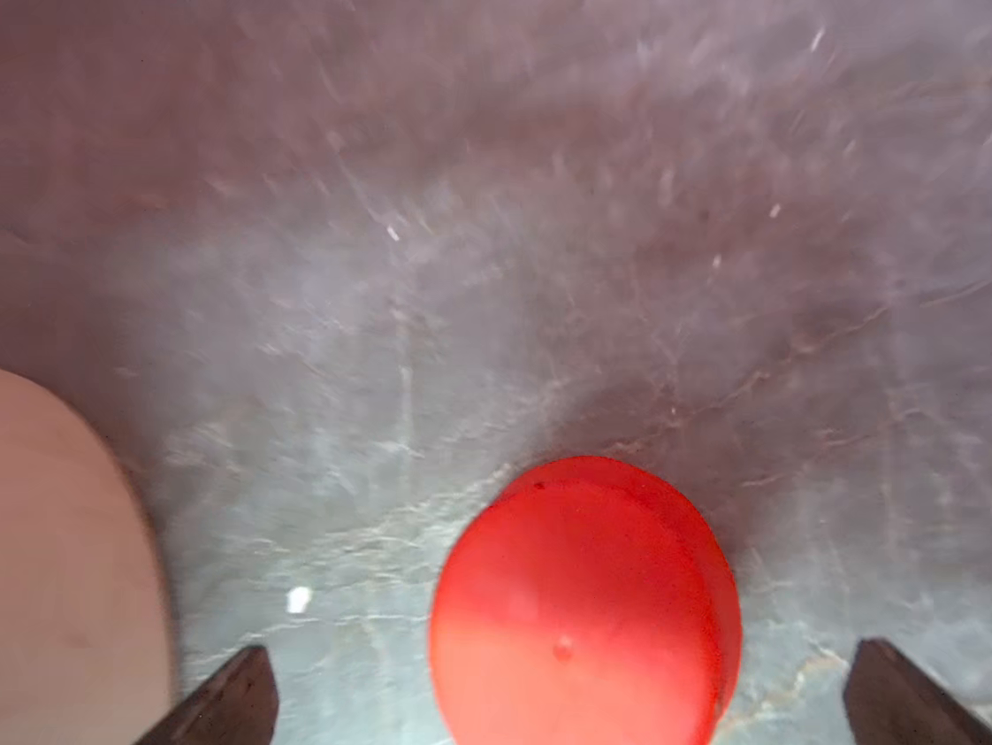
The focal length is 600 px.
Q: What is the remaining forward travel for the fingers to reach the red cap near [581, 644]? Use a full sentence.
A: In the pointing direction, the distance still to close between the jaws and the red cap near [581, 644] is 0.9 inches.
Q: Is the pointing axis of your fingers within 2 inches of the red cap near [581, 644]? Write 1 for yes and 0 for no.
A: 1
